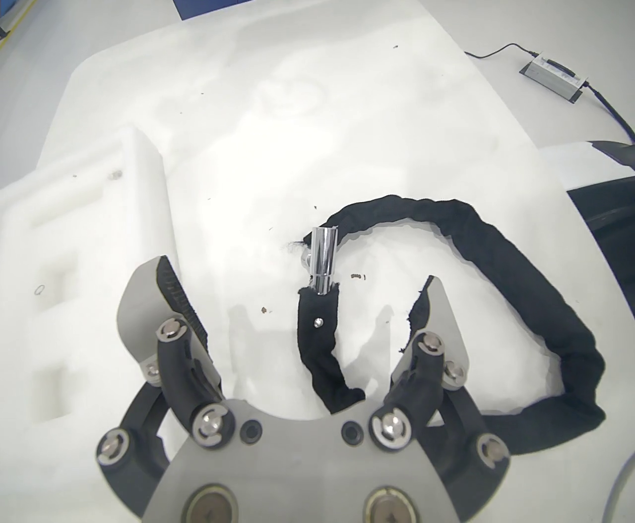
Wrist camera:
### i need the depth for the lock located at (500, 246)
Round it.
Roughly 17 cm from the viewpoint.

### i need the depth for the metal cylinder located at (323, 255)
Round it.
Roughly 17 cm from the viewpoint.

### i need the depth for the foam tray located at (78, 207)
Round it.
Roughly 23 cm from the viewpoint.

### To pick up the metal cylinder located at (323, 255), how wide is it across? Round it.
Something like 2 cm.

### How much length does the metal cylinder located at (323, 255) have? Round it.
I make the metal cylinder located at (323, 255) about 5 cm.

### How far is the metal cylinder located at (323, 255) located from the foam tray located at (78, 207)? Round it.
Straight line: 25 cm.

